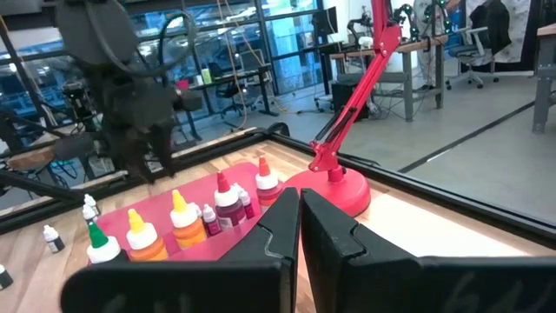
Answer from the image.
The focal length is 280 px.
Question: How much distance lies between the surface at <194, 195> and the surface at <532, 193>, point to point?
Answer: 6.3 ft

Question: Need the closer of the surface at <450, 121> and the surface at <208, 31> to the camera.
Answer: The surface at <450, 121>

Question: Does the surface at <532, 193> lie farther from the camera than the surface at <194, 195>? (yes/no)
Answer: Yes

Question: How much further from the lens than the surface at <511, 288> is the surface at <307, 212>?
Answer: 0.2 ft

Question: Estimate how far from the lens the surface at <488, 115> is.
Answer: 9.2 ft

